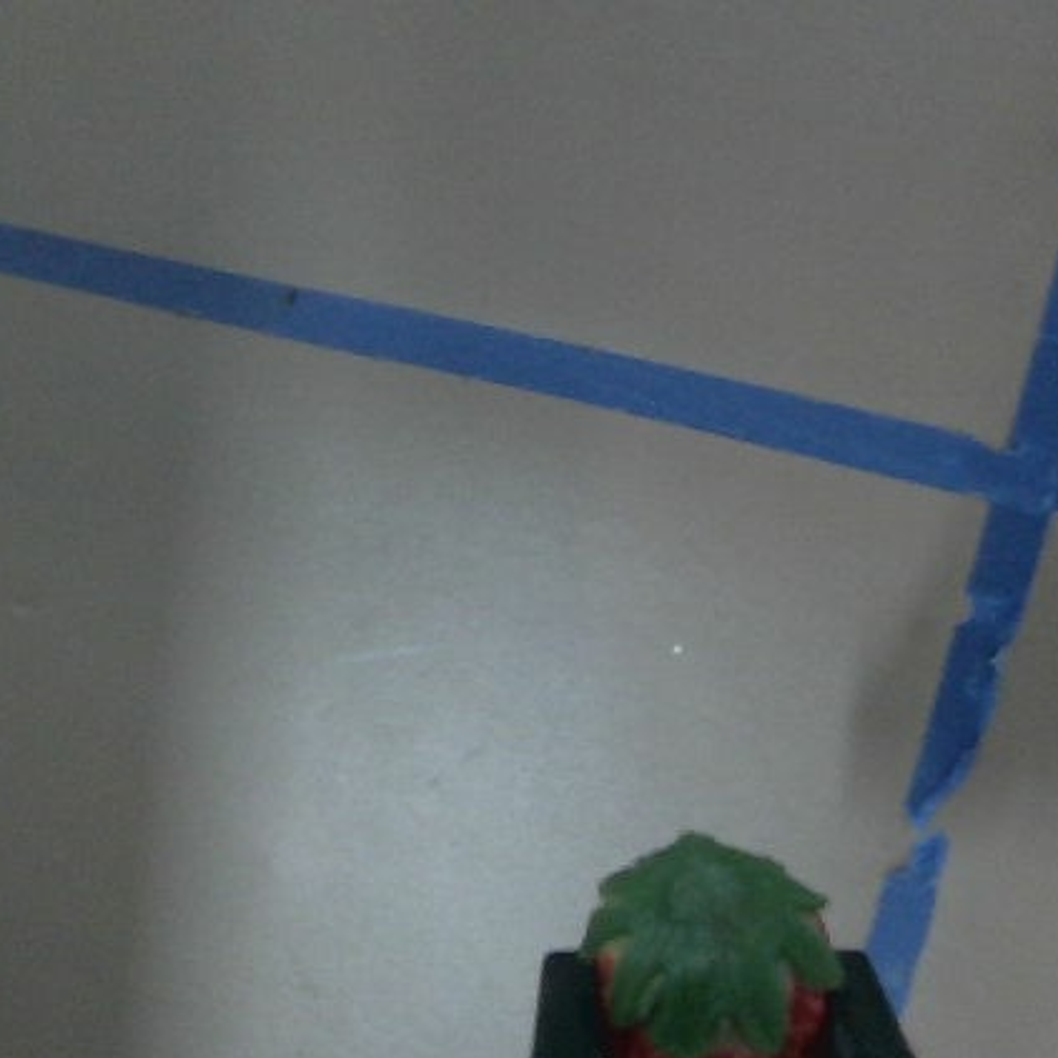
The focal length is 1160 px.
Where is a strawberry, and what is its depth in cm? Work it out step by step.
Pixel: (705, 941)
Endpoints: (585, 936), (822, 1024)
Size in the image = sqrt((822 - 585)^2 + (1024 - 936)^2) = 253 px
Actual size ≈ 3.0 cm
Distance = focal length * actual size / size in the image = 1160 * 3.0 / 253 = 13.8 cm
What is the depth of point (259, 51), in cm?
21.7
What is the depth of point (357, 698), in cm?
23.0
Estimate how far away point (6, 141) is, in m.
0.234
